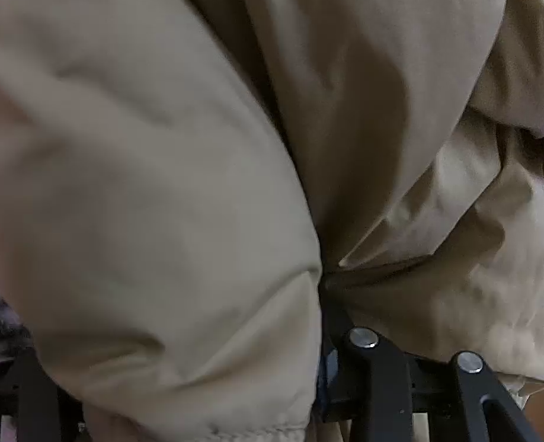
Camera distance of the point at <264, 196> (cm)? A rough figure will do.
6 cm
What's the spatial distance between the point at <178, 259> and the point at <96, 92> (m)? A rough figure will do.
0.03 m
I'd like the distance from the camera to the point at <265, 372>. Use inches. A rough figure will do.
2 in
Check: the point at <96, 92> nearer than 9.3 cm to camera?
Yep
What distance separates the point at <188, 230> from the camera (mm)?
52 mm
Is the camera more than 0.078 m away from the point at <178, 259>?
Nope
